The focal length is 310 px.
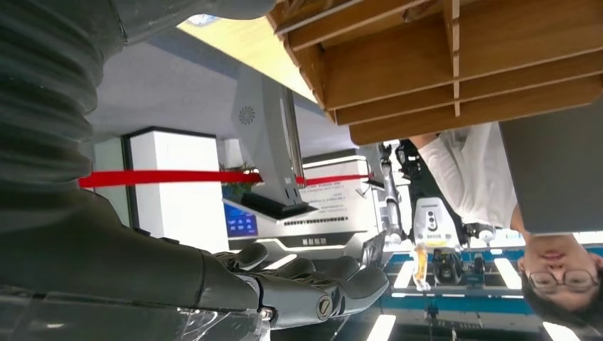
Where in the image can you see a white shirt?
[473,178]

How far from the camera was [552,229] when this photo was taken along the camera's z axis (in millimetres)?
274

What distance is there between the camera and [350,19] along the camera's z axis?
0.620ft

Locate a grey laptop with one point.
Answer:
(555, 178)
